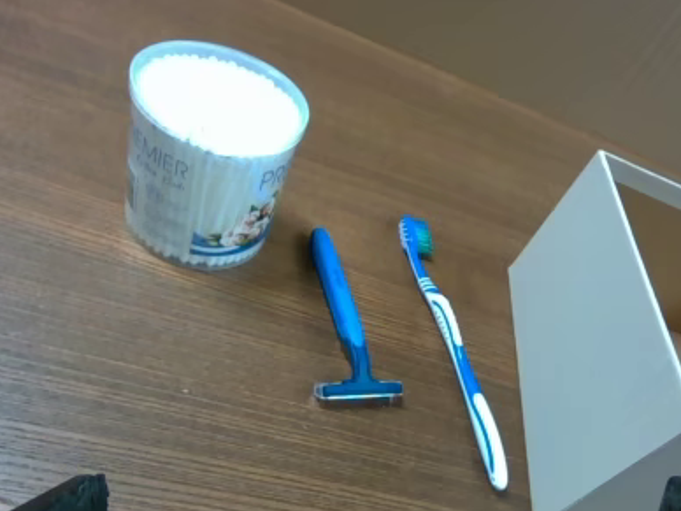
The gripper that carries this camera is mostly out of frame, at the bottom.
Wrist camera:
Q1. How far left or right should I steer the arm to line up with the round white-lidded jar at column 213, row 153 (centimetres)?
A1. Left: 7.3 centimeters

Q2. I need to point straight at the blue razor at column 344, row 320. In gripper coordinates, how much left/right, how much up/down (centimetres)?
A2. Left: 2.2 centimeters and down: 6.3 centimeters

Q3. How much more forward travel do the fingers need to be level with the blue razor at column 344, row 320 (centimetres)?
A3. 18.5 centimeters

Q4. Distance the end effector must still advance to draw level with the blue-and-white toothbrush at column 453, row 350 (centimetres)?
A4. 19.9 centimeters

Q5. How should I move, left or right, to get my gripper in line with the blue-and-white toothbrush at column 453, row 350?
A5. Right

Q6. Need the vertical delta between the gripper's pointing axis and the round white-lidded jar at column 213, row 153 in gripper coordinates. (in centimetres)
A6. Up: 2.4 centimeters

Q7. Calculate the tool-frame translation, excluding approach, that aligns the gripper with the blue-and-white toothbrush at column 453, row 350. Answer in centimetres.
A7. Right: 3.6 centimeters and down: 8.9 centimeters

